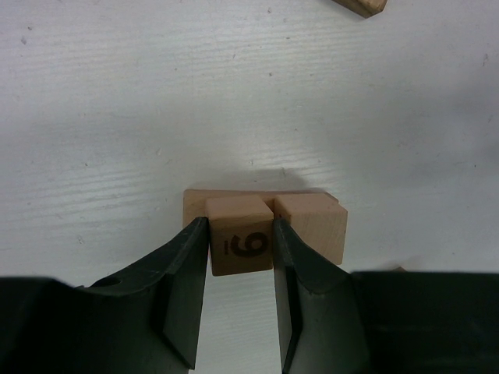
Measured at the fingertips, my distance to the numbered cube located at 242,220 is 15 mm.
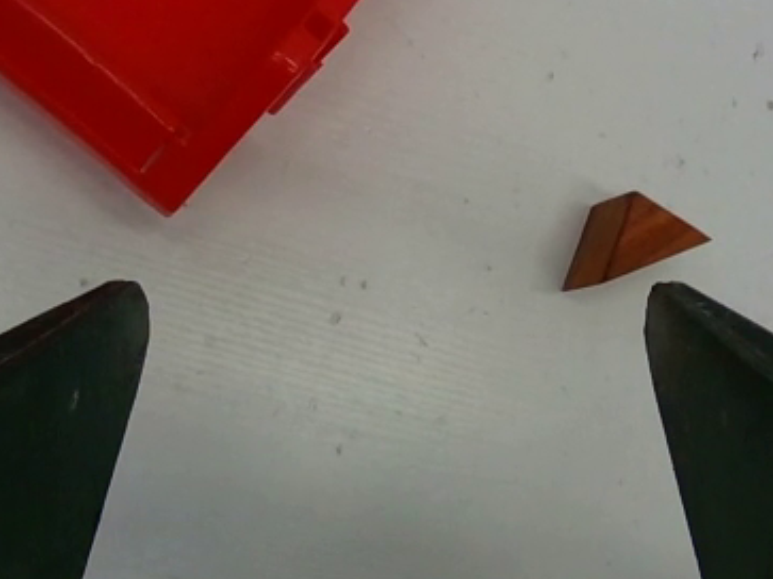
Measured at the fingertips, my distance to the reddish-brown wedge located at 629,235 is 194 mm.
